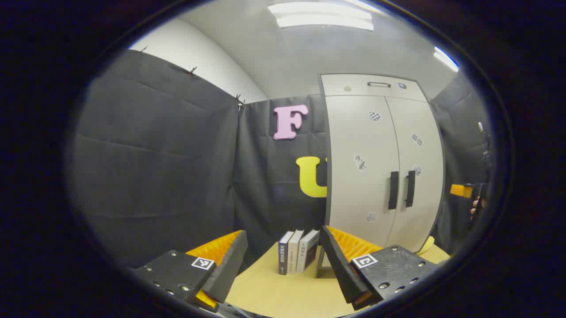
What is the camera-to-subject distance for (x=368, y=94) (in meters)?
0.463

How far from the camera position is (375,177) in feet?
1.405

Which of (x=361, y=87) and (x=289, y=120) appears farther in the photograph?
(x=289, y=120)

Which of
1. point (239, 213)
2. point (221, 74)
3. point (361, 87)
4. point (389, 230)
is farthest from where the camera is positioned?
point (221, 74)

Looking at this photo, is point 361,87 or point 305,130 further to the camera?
point 305,130

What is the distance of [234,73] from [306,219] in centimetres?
223.8

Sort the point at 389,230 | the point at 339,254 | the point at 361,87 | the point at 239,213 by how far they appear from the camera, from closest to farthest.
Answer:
the point at 339,254, the point at 389,230, the point at 361,87, the point at 239,213

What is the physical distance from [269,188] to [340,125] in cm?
77.2

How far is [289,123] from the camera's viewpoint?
117.3 centimetres

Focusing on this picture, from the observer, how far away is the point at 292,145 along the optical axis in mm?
1115

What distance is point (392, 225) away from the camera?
36.8 centimetres

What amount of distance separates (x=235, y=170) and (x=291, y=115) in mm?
726

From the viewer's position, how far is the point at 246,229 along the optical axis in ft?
3.339

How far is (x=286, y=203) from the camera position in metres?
1.020

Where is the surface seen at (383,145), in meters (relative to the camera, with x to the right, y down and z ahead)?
(0.380, -0.065, 0.428)

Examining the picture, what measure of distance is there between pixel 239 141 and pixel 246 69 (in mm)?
1767

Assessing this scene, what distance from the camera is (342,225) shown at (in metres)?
0.449

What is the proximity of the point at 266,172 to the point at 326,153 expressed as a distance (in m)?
0.492

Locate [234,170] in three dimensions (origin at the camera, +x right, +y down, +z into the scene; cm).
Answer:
(-40.6, 9.5, 114.2)

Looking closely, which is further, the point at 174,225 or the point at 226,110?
the point at 226,110

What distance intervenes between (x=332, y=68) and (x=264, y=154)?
194.8 centimetres

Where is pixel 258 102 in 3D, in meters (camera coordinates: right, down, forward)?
(-0.239, -0.673, 1.301)

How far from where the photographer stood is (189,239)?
61.5cm
